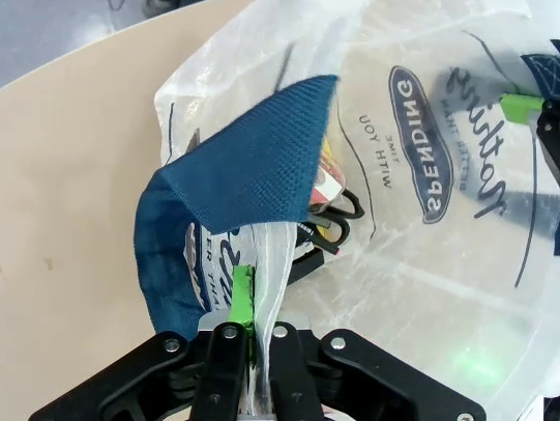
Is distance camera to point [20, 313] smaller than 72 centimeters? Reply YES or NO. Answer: YES
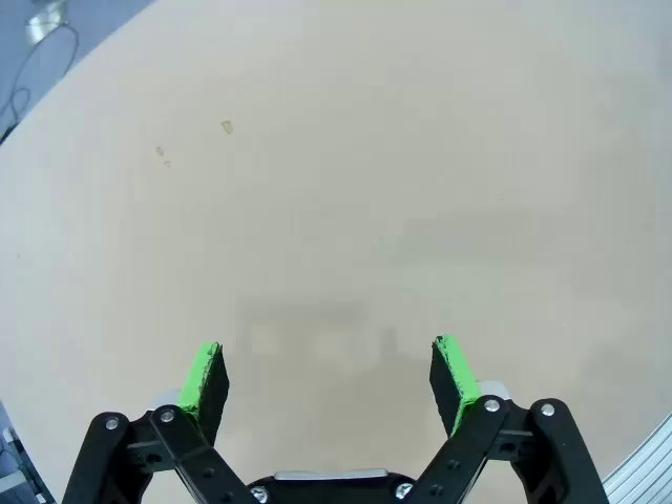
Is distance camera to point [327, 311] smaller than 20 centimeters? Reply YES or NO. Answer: NO
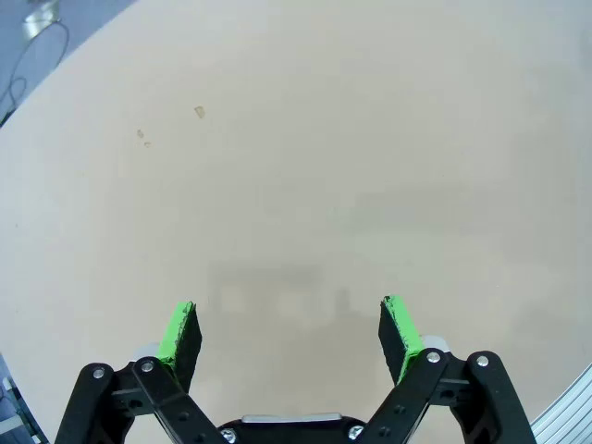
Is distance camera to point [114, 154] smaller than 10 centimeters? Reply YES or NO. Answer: NO
